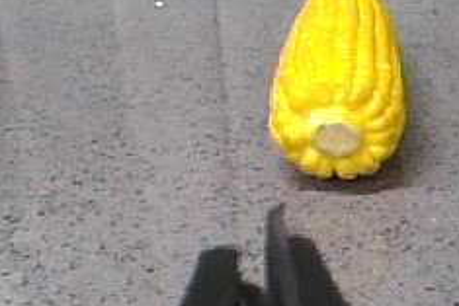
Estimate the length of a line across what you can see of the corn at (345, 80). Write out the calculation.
Real span ≈ 5.0 cm
Endpoints: (274, 80), (407, 80)
Span in the image = 407 - 274 = 133 px
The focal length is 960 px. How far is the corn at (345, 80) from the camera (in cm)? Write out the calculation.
Distance from the camera = focal length · real span / span in the image = 960 · 5.0 / 133 = 36.1 cm
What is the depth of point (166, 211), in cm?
35.2
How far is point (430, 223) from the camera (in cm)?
33.1
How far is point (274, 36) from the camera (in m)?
0.53
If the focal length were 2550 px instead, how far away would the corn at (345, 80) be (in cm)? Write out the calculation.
Distance from the camera = focal length · real span / span in the image = 2550 · 5.0 / 133 = 95.9 cm
